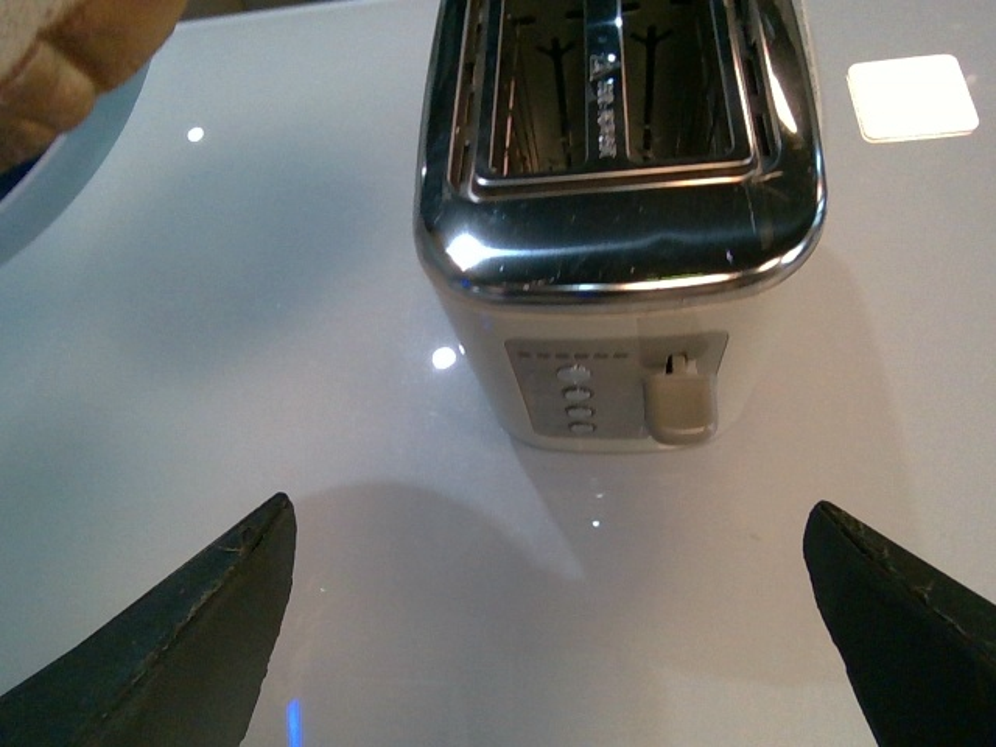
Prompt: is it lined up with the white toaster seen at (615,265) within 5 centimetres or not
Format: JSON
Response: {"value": true}

